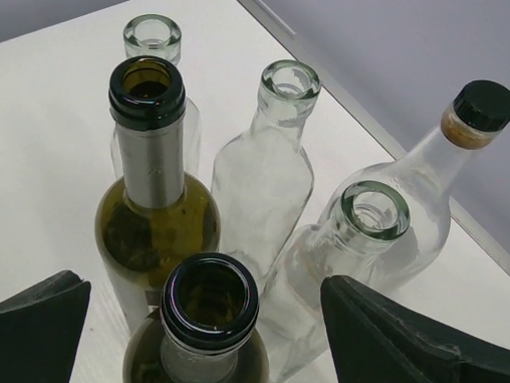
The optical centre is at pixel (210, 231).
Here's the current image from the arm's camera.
Give the olive-green wine bottle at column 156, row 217's coordinates in the camera frame, in centimeters, with axes x right, y up, z forward.
Answer: (-2.7, 0.7, 21.8)
